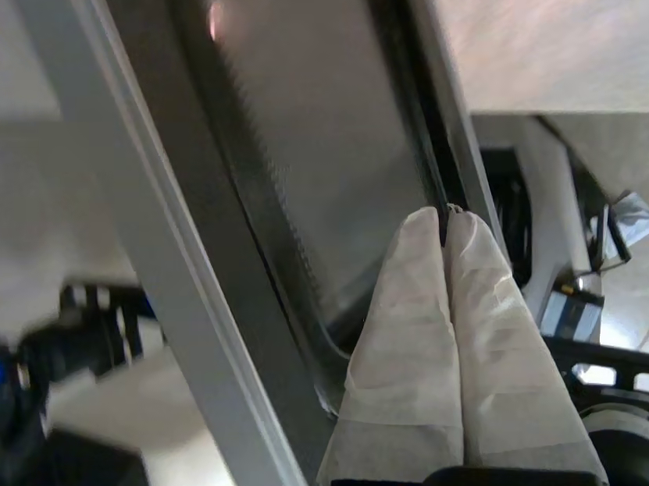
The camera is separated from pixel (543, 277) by 35 inches.
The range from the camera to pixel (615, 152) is 37 inches.
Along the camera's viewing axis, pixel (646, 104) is 12 inches out.
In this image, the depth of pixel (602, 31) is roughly 12 inches.
